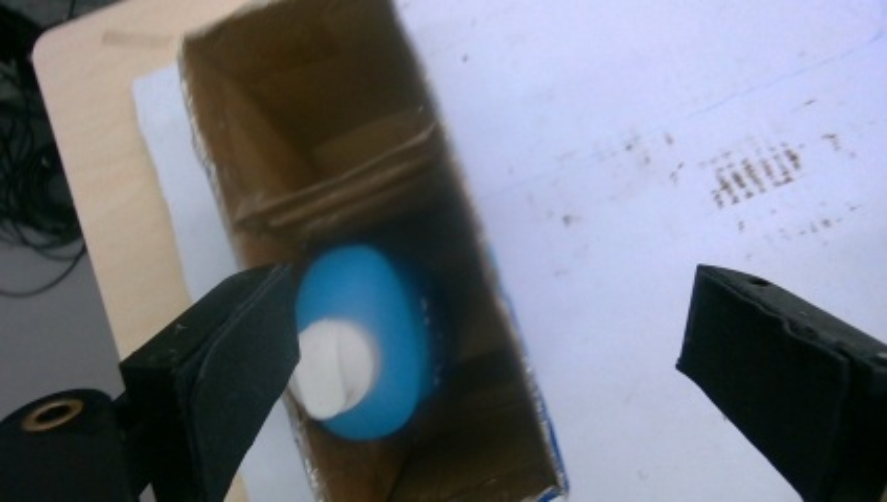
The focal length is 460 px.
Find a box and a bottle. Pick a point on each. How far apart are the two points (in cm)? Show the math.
Box: pixel (316, 116), depth ≈ 32.2 cm
Bottle: pixel (379, 323), depth ≈ 17.9 cm
Offset across the image ≈ 14.1 cm
Depth offset = 32.2 - 17.9 = 14.3 cm
Straight-line distance = √(offset across the image² + depth offset²) = √(14.1² + 14.3²) = 20.1 cm
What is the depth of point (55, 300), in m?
1.086
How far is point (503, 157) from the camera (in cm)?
36.0
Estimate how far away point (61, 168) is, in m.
1.058
